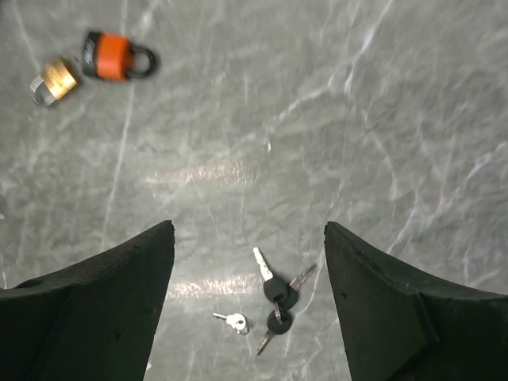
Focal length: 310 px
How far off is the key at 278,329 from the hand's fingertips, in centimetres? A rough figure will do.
19
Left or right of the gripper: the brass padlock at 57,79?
left
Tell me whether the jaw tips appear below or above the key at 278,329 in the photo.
above
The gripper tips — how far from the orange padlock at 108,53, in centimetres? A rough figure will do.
26
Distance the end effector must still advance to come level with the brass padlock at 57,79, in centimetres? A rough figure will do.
22
